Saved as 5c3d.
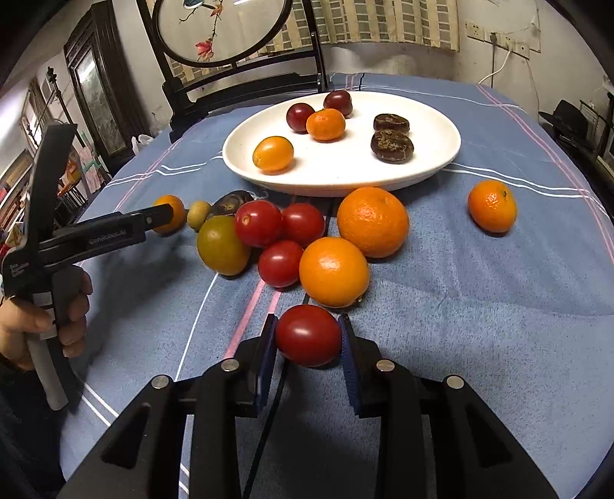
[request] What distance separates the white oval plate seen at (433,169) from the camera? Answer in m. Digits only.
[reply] 0.146
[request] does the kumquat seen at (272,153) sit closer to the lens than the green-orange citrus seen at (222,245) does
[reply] no
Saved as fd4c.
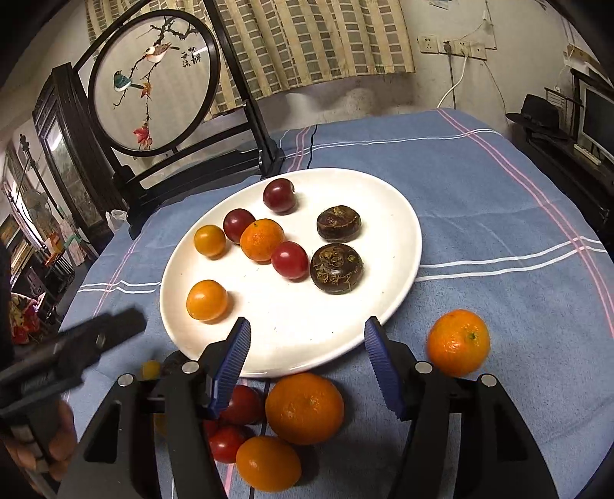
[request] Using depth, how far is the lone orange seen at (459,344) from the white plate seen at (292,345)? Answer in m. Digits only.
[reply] 0.114
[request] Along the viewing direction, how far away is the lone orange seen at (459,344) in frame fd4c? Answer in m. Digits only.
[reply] 0.111
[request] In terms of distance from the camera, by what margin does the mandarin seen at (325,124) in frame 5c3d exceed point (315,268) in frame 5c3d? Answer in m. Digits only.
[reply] 0.105
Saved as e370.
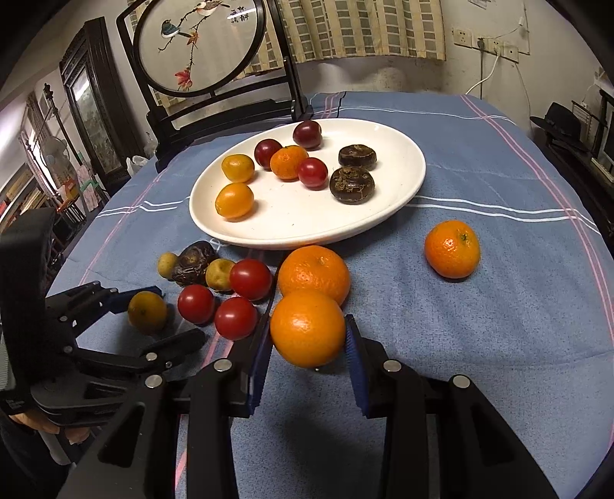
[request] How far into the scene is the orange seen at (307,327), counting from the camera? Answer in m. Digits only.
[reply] 0.099
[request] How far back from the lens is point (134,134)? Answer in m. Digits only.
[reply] 1.138
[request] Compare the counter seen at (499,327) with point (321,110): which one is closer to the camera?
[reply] counter seen at (499,327)
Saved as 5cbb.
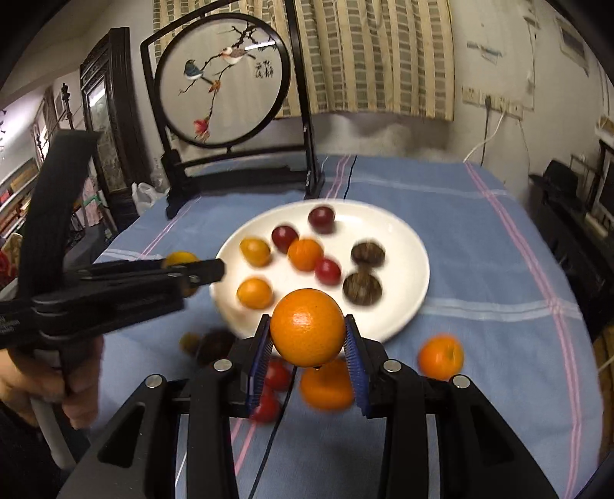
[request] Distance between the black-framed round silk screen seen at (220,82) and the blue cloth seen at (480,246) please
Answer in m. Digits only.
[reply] 0.535
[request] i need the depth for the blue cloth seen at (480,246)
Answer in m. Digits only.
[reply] 0.291
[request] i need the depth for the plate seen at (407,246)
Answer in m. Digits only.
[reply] 0.281
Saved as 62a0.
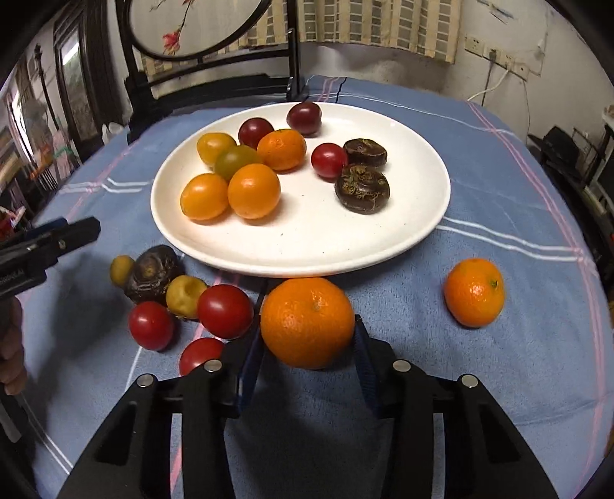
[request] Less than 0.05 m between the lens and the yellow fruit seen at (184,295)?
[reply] no
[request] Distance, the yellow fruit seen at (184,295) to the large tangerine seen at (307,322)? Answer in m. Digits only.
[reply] 0.075
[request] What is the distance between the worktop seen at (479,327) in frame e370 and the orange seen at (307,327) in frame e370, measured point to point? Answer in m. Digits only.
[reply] 0.117
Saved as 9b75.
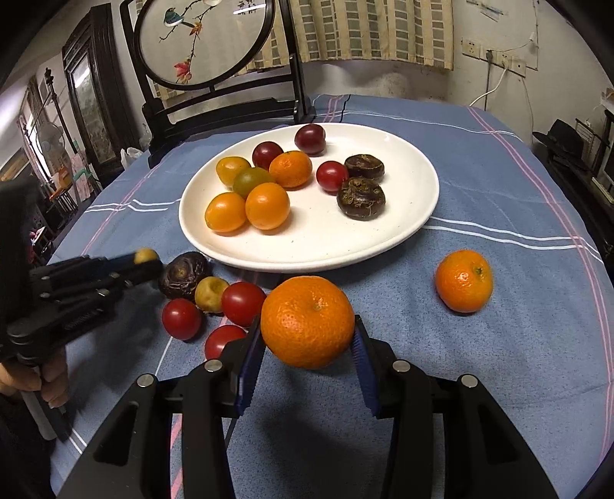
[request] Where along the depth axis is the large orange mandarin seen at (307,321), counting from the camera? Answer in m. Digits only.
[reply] 0.095
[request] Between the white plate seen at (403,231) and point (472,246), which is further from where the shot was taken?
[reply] point (472,246)
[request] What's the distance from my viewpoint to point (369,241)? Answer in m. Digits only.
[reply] 0.176
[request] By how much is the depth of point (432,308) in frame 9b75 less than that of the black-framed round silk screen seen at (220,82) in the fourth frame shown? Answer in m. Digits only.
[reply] 0.190
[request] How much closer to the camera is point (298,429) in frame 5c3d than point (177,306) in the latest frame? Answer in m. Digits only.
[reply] 0.045
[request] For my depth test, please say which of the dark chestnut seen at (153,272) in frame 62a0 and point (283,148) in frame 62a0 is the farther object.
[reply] point (283,148) in frame 62a0
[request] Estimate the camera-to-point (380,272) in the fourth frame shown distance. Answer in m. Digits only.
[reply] 0.276
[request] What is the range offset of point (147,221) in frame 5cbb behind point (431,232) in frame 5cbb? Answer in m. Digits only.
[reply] 0.154
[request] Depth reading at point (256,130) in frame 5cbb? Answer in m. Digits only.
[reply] 0.397
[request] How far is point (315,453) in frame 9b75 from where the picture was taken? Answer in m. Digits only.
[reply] 0.097
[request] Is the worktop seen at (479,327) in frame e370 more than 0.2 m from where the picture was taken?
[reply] no
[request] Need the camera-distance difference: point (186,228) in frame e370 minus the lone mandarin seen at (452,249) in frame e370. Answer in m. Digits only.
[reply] 0.116
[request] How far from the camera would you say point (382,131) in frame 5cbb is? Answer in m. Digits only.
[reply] 0.926
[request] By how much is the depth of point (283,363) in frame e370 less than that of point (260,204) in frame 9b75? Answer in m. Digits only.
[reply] 0.039
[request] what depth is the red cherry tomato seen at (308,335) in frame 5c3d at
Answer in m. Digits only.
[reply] 0.101
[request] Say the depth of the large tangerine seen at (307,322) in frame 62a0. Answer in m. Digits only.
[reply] 0.095
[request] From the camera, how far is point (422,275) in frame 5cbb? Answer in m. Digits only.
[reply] 0.233
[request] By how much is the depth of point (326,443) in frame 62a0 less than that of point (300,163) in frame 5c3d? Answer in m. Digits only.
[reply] 0.132
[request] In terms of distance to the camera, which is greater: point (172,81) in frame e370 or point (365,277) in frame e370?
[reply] point (172,81) in frame e370
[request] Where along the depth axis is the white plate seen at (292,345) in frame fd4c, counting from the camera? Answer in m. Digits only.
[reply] 0.165
